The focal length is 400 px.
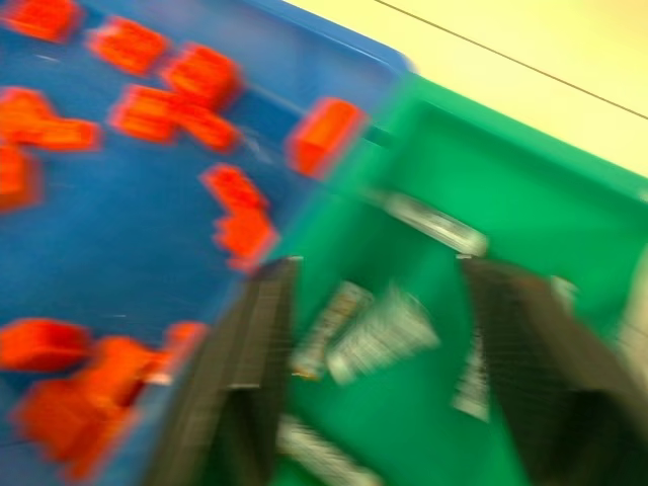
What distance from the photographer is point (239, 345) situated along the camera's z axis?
0.07 metres

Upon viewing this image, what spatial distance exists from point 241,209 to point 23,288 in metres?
0.12

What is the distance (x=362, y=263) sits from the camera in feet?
0.65

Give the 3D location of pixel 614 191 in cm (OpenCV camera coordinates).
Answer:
(10.6, -1.8, 14.2)

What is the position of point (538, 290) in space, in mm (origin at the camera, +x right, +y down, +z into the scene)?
(41, 9, 75)

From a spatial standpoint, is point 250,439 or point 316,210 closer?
point 250,439

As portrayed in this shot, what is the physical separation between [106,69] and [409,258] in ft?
0.74

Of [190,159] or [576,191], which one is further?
[190,159]

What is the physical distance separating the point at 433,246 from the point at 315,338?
0.08 meters

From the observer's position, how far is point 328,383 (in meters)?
0.18

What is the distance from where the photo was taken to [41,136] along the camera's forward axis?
0.23 meters

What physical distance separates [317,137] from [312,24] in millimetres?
53

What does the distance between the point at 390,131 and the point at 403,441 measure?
0.430ft

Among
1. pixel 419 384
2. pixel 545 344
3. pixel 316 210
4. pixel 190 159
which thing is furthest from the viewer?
pixel 190 159

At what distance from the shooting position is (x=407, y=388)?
180mm

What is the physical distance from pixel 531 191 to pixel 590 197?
2.1 centimetres

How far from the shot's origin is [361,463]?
0.557 feet

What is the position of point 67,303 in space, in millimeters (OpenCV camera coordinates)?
(-126, 30, 198)

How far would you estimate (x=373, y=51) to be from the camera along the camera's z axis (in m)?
0.18

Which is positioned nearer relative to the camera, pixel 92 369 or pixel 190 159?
pixel 92 369

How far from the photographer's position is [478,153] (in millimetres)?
164

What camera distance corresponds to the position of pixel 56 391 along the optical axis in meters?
0.17

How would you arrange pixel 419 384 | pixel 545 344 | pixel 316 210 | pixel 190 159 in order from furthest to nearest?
pixel 190 159
pixel 419 384
pixel 316 210
pixel 545 344
